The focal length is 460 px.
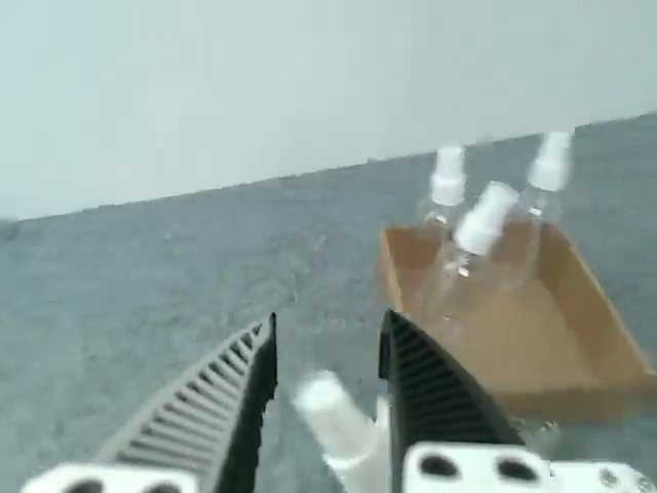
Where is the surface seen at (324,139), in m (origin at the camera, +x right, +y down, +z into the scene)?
(-0.003, -0.136, 0.564)

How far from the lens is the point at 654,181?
0.566 m

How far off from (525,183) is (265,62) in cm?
33.7

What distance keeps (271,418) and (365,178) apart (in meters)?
0.326

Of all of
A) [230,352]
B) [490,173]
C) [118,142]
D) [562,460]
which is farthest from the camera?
[490,173]

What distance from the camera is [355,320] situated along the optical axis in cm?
41.7

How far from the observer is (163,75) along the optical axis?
46.4 cm

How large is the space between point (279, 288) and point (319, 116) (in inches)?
8.64

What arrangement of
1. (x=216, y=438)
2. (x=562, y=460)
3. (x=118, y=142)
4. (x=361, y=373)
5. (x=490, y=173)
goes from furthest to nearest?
(x=490, y=173)
(x=118, y=142)
(x=361, y=373)
(x=562, y=460)
(x=216, y=438)

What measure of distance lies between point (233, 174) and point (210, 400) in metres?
0.490

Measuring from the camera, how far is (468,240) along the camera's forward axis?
12.33 inches

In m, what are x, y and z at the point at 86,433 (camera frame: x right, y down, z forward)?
(-0.175, 0.133, 0.339)

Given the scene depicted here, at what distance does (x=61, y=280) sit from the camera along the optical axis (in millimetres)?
450

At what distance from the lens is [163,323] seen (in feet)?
1.358

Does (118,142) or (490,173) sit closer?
(118,142)

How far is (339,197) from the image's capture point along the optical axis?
547 millimetres

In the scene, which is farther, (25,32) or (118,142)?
(118,142)

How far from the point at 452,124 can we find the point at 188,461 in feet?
1.943

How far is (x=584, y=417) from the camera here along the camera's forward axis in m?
0.338

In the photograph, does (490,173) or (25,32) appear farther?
(490,173)

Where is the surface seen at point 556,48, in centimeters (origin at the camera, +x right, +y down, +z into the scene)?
(28.2, -24.8, 57.1)

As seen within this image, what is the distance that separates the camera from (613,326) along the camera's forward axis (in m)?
0.352

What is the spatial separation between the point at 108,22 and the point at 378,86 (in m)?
0.283
